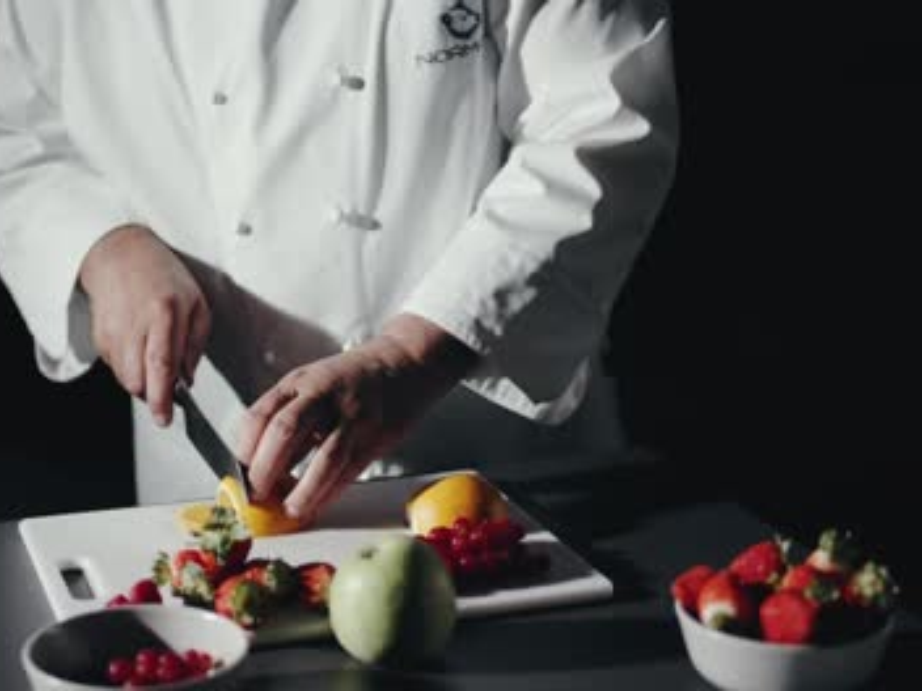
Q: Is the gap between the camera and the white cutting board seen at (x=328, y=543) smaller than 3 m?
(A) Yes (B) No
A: (A) Yes
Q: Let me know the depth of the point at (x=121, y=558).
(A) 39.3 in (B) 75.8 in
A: (B) 75.8 in
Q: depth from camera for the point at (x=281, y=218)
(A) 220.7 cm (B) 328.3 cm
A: (A) 220.7 cm
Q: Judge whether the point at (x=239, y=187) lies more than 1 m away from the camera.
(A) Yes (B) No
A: (A) Yes
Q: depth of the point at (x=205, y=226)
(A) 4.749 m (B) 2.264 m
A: (B) 2.264 m
